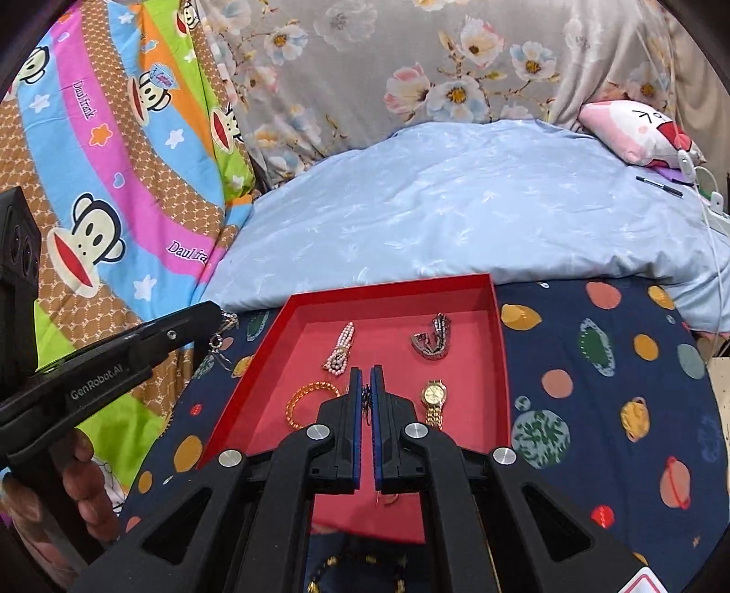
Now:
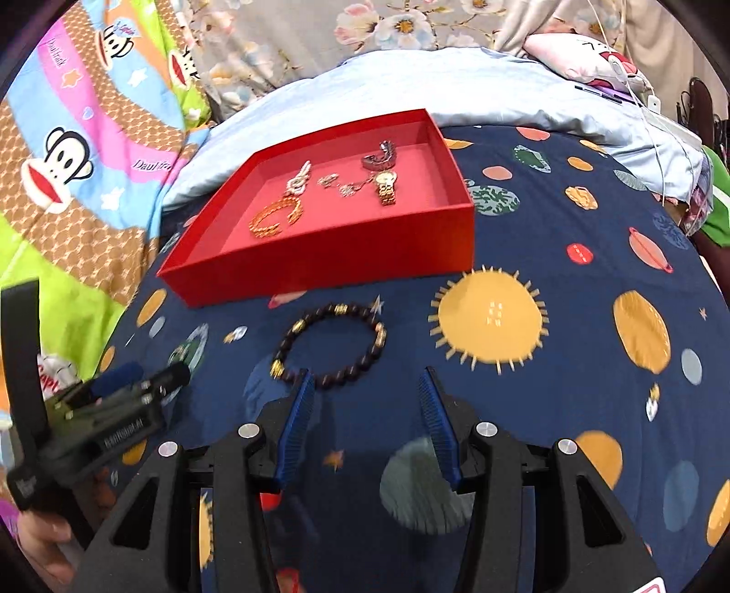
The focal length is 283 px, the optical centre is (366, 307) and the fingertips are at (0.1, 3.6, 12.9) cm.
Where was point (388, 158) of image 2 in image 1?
[440, 349]
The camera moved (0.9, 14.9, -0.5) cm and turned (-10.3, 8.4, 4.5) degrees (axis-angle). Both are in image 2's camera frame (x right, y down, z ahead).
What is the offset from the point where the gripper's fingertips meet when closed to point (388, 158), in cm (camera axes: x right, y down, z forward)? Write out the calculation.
Same point in image 1: (440, 349)
Lens distortion: too large to triangulate
Estimated depth ≈ 28.0 cm
Right of the camera ≈ 2.3 cm
Down from the camera ≈ -16.3 cm
Offset = (right, down, depth) - fingertips = (2.3, -16.3, 28.0) - (0.1, 3.6, 12.9) = (2.2, -19.9, 15.1) cm
If I closed now, would that point be between the fingertips? no
